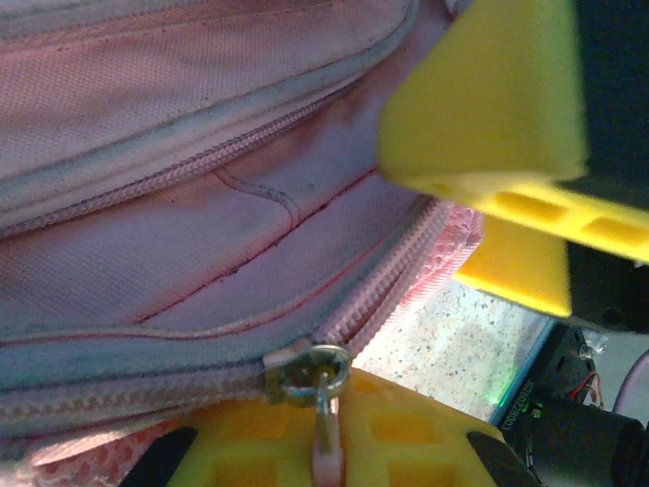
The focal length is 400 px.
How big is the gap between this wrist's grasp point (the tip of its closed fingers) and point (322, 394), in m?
0.03

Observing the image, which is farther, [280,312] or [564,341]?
[564,341]

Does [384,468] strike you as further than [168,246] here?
No

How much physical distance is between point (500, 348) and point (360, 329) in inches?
9.73

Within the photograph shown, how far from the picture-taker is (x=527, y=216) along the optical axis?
6.2cm

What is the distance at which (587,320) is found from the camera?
0.14 metres

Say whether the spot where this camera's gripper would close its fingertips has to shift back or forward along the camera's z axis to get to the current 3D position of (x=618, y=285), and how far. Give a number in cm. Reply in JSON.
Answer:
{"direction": "forward", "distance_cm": 5.1}

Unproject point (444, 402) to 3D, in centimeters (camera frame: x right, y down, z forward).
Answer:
(7.7, 10.2, 25.2)

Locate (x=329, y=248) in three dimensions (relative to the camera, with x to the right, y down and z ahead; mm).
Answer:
(1, 1, 106)

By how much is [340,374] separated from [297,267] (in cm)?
3.6

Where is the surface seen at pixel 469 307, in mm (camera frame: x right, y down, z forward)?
(98, 44, 268)

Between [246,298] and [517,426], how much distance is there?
0.899 feet

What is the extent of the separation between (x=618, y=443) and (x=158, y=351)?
28.8 centimetres

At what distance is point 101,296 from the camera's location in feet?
0.30

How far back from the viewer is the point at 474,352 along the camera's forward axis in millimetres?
270

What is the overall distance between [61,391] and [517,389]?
0.32m

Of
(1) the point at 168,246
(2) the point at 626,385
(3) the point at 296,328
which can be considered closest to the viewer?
(3) the point at 296,328

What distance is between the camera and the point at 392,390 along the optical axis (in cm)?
7.7

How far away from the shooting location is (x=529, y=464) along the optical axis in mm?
273

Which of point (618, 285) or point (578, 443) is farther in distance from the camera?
point (578, 443)

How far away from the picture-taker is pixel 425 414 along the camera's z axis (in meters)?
0.07

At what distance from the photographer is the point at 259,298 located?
9.5 cm

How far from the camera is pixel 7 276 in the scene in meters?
0.09

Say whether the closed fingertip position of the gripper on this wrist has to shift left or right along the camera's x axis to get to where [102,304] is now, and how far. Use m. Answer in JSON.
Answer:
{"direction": "left", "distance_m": 0.053}

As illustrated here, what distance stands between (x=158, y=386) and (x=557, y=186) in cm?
6.8

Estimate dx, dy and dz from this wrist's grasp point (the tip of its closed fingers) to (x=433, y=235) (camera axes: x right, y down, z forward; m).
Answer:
(0.025, -0.036, 0.003)

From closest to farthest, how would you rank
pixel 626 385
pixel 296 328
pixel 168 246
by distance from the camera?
pixel 296 328
pixel 168 246
pixel 626 385
